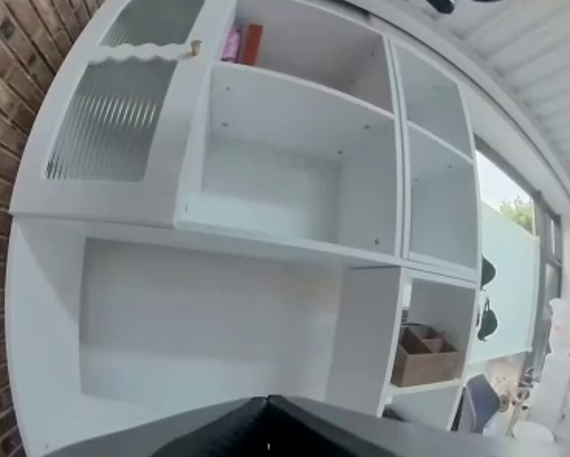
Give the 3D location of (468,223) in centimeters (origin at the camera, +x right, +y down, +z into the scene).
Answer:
(49.1, -3.6, 55.9)

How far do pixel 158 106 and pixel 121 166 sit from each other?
0.119 meters

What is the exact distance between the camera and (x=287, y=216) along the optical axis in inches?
25.64

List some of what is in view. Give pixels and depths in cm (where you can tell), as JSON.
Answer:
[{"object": "likely tissue pack", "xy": [242, 42]}, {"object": "top shelf", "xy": [293, 81], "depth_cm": 44.4}]

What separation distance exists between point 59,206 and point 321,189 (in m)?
0.612

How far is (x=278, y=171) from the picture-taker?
668 millimetres

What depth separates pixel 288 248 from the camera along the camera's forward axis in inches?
16.05

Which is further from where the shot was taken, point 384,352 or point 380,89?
point 380,89

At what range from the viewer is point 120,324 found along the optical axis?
513mm

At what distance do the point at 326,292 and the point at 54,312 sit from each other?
27.87 inches

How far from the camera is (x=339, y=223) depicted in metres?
0.668

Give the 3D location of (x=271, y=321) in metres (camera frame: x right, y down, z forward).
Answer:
(-0.036, 0.265, 0.630)

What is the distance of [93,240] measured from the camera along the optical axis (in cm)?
53.3

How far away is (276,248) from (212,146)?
37.6 cm

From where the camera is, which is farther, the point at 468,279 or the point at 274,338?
the point at 274,338

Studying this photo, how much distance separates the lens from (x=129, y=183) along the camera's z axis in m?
0.308

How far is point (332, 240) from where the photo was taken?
0.673 m

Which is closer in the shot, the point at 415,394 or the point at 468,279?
the point at 468,279
